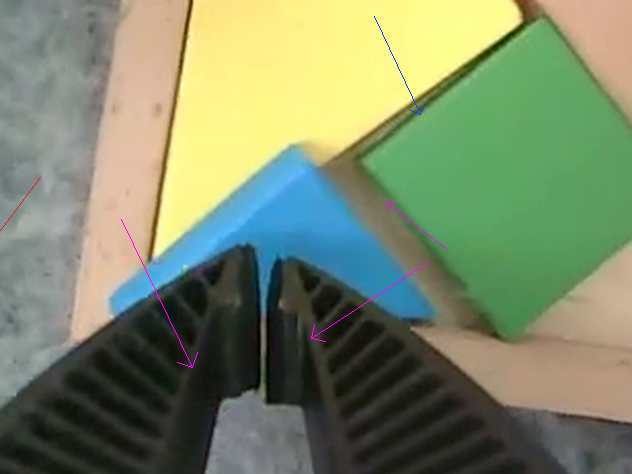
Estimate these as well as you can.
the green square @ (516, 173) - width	3.6 centimetres
